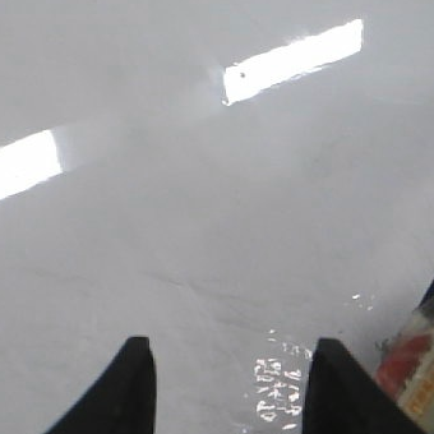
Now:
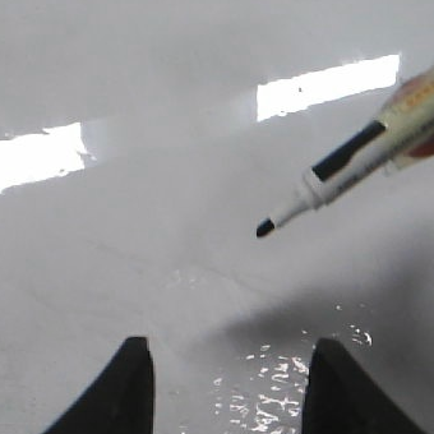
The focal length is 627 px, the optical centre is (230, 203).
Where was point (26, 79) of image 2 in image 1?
out of view
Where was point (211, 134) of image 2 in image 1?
[151, 136]
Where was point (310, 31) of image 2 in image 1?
[249, 13]
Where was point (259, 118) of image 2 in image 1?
[204, 111]
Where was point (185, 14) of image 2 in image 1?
[112, 12]
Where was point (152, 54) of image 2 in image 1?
[79, 59]
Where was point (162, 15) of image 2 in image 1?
[86, 16]
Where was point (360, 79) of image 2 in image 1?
[307, 57]
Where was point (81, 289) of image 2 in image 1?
[22, 322]
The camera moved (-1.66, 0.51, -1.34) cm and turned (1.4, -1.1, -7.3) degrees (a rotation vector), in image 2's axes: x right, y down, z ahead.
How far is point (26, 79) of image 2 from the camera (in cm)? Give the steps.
Match in image 1: out of view, so can't triangulate
Depth ≈ 25.3 cm
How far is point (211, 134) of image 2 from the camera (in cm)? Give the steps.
Match in image 1: (151, 136)
Lens distortion: small
Without the rotation = (151, 136) rotated by (-1.4, 1.1, 7.3) degrees = (171, 143)
Disparity in x = 171 − 211 = -40 px
Pixels from centre = 171 − 230 = -59 px
Depth = (focal length × move right − pixels from centre × move ahead) ÷ disparity = (627 × (-1.66) − (-59) × (-1.34)) ÷ (-40) = (-1040.82 − 79.06) ÷ (-40) = -1119.88 ÷ (-40) = 28.0 cm
